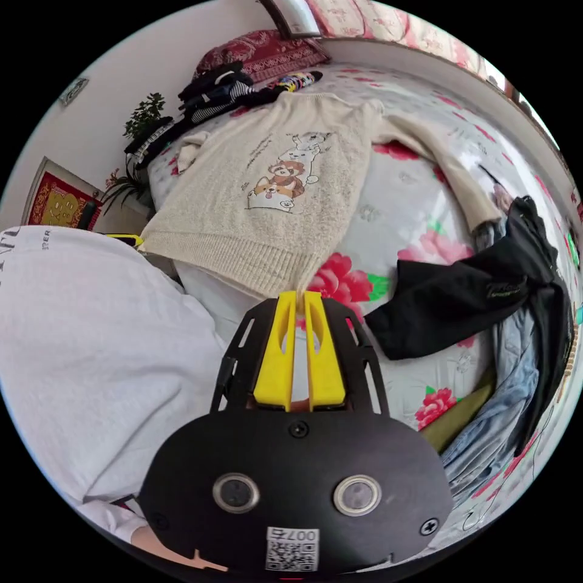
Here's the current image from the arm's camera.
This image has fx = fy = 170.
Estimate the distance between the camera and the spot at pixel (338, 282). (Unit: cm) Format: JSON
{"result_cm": 23.2}
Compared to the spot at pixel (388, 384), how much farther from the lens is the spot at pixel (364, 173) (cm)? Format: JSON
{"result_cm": 7.9}
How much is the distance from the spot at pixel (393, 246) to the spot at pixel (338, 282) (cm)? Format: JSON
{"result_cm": 10.3}
